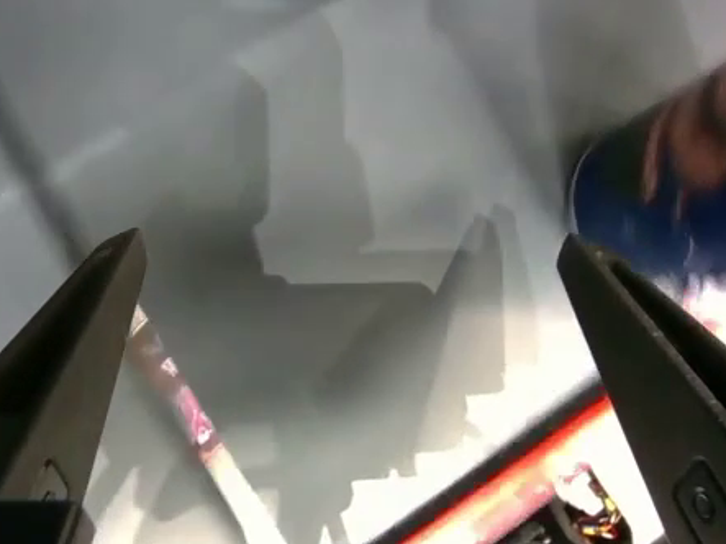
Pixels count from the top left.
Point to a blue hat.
Can't see any blue hat
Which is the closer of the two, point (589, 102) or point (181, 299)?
point (181, 299)
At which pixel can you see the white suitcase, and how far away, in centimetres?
No white suitcase in this image
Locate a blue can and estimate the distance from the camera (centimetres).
(710, 184), 12.9 centimeters
